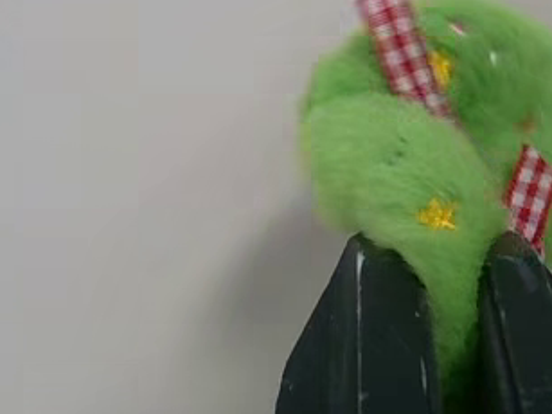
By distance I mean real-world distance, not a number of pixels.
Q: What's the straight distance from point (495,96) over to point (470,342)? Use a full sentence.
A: Point (470,342) lies at a distance from point (495,96) of about 49 mm.
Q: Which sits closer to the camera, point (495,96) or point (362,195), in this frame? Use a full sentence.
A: When point (495,96) and point (362,195) are compared by distance to the camera, the closer is point (362,195).
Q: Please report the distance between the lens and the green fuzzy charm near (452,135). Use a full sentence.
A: The green fuzzy charm near (452,135) lies at roughly 93 mm from the camera.
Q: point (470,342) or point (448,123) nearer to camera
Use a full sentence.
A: Between point (470,342) and point (448,123), the one closer to the camera is point (470,342).
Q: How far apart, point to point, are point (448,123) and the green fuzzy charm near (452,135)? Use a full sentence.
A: The direct distance between point (448,123) and the green fuzzy charm near (452,135) works out to 6 mm.
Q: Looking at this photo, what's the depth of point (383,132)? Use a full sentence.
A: Looking through the camera, point (383,132) is about 90 mm away.
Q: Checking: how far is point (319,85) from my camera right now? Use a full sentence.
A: The range from the camera to point (319,85) is 115 mm.
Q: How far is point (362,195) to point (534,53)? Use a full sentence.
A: The 3D distance between point (362,195) and point (534,53) comes to 47 mm.
